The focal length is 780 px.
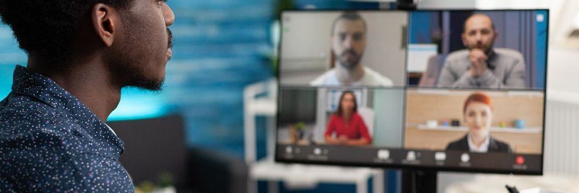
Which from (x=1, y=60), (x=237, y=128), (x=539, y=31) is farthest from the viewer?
(x=237, y=128)

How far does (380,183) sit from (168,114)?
114 centimetres

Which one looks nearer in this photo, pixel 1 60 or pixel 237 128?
pixel 1 60

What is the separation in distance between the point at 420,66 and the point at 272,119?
99.9 inches

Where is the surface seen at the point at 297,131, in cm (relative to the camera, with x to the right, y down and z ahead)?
(2, 8, 178)

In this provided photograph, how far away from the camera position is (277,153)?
1.79 meters

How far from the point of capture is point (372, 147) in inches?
68.1

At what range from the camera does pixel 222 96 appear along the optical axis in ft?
13.6

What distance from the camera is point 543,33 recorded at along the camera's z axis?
5.34 ft

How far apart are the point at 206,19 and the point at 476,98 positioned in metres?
2.52

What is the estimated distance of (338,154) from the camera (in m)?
1.75

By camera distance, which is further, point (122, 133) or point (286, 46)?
point (122, 133)

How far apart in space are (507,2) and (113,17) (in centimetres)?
280

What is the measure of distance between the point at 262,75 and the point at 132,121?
2.81 ft

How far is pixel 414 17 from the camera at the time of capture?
1.71m

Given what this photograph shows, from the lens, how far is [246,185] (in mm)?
3425

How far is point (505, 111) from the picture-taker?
1661 mm

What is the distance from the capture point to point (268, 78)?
423cm

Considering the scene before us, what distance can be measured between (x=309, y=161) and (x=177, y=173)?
6.82 ft

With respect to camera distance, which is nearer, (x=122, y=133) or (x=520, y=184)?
(x=520, y=184)

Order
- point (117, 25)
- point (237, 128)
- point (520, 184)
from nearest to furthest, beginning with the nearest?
point (117, 25) → point (520, 184) → point (237, 128)

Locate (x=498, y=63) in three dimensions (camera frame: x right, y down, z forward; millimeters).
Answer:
(440, -69, 1653)

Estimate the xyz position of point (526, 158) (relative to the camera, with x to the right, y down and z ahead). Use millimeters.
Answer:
(501, 132, 1658)
